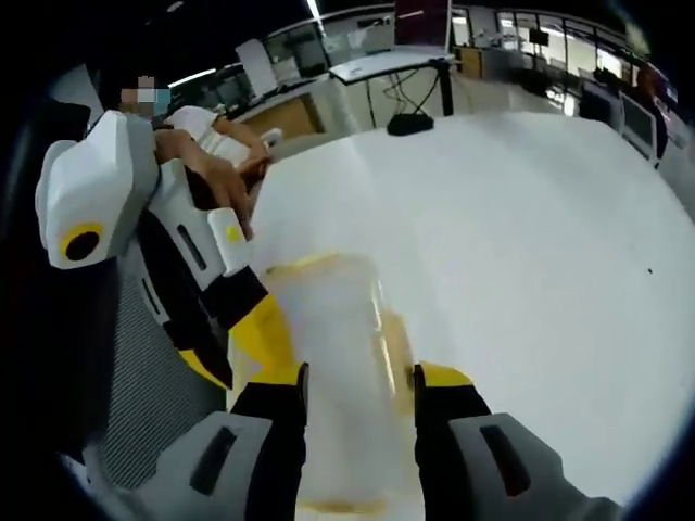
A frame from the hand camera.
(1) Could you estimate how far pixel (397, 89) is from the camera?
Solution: It's about 69.3 centimeters away.
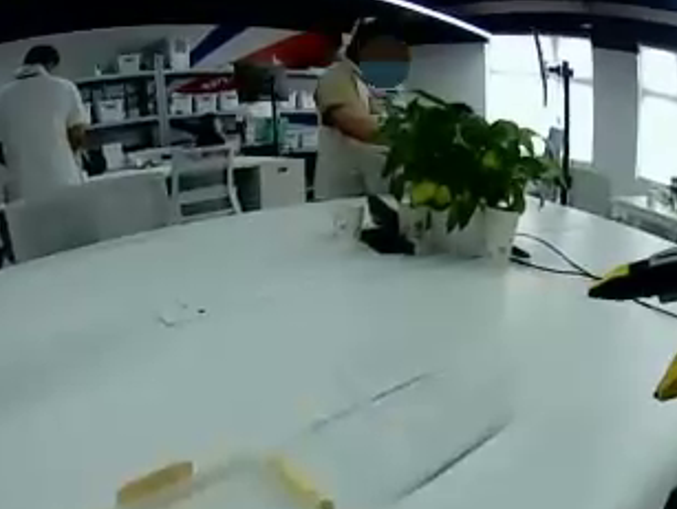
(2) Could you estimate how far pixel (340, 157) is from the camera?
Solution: It's about 179.1 centimeters away.
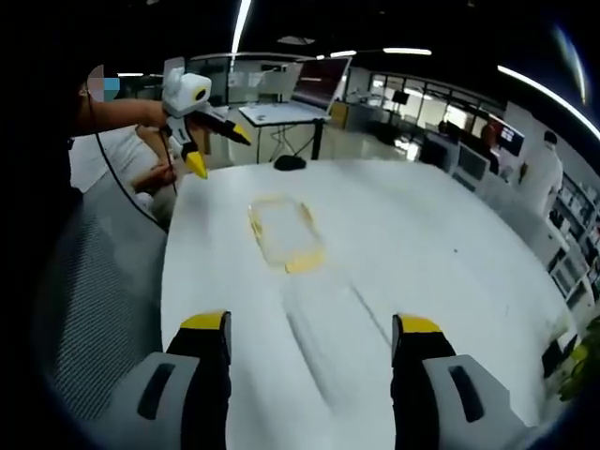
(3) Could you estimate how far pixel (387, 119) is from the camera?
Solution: It's about 432.2 centimeters away.
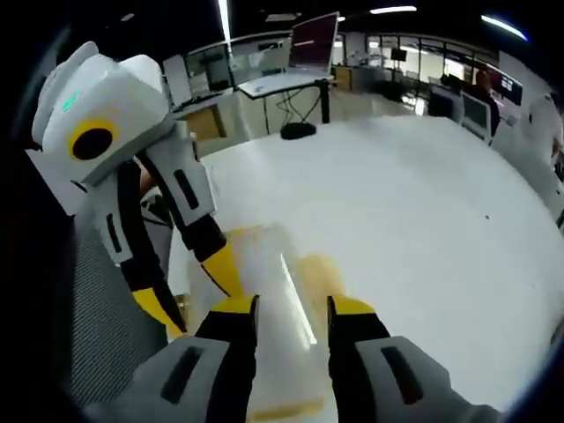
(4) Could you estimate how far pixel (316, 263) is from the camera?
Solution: It's about 22.6 centimeters away.
